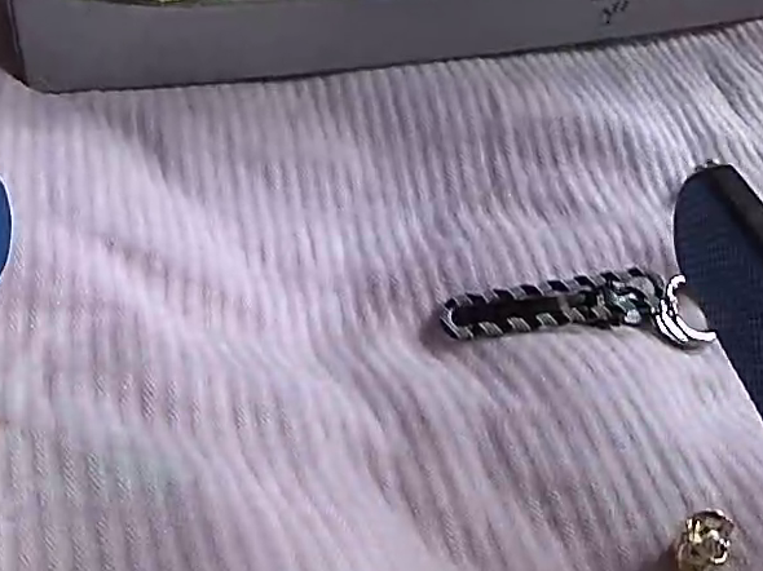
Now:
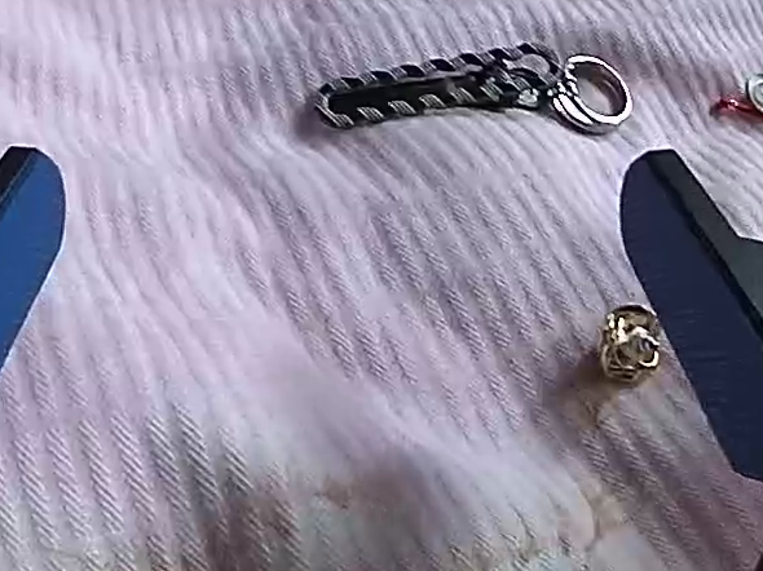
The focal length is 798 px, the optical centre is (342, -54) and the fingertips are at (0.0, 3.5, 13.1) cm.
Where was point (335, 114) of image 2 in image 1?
[457, 327]
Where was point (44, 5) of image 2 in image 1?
[194, 211]
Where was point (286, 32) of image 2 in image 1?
[416, 247]
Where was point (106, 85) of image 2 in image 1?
[251, 292]
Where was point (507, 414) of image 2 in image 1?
out of view
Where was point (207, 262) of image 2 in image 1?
[338, 460]
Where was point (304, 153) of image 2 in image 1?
[428, 362]
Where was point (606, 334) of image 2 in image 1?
[684, 534]
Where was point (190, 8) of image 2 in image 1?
[329, 219]
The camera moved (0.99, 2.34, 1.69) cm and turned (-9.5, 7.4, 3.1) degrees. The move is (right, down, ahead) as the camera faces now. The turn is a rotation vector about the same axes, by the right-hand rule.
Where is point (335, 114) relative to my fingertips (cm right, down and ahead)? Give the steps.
Same point in image 1: (457, 327)
Lens distortion: too large to triangulate
Estimated depth: about 17.3 cm
Right of the camera = (x - centre x) * depth / focal length = (335 - 342) * 17.3 / 798 = -0.2 cm
Down from the camera = (y - centre y) * depth / focal length = (114 - (-54)) * 17.3 / 798 = 3.6 cm
Offset = (right, down, depth) - fingertips = (-0.2, 3.6, 17.3) - (0.0, 3.5, 13.1) = (-0.2, 0.1, 4.2) cm
Between the fingers? no
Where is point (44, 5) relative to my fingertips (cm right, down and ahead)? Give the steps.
Same point in image 1: (194, 211)
Lens distortion: too large to triangulate
Estimated depth: about 17.5 cm
Right of the camera: about -6.9 cm
Down from the camera: about 1.4 cm
Offset = (right, down, depth) - fingertips = (-6.9, 1.4, 17.5) - (0.0, 3.5, 13.1) = (-6.9, -2.1, 4.4) cm
Between the fingers? no
